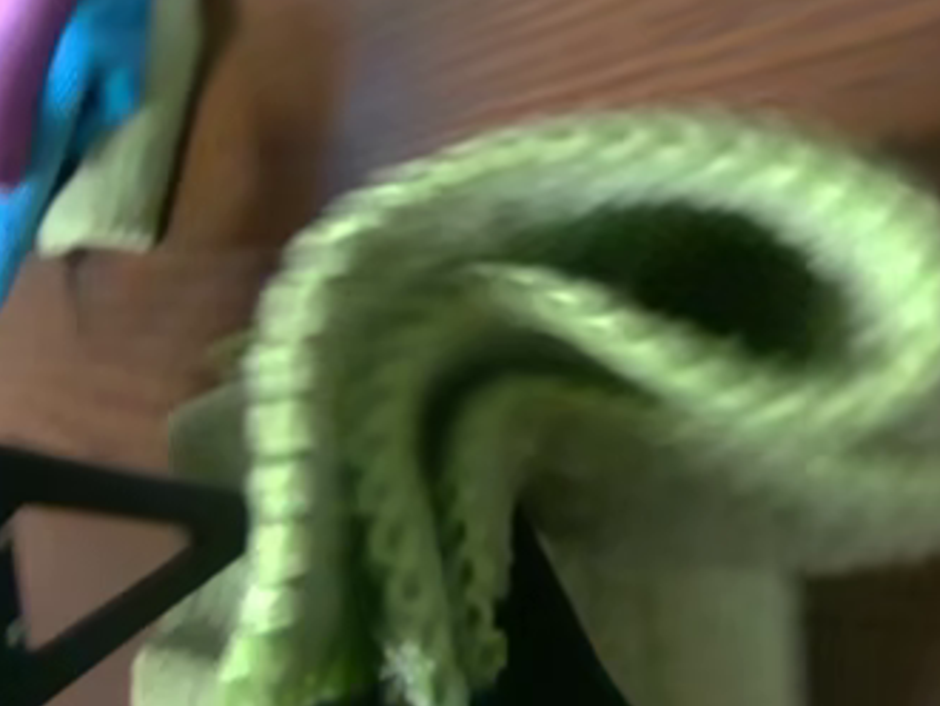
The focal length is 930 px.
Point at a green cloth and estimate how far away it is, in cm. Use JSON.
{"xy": [103, 214], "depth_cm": 35.3}
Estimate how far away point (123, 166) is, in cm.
35.2
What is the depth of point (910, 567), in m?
0.143
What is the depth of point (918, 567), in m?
0.142
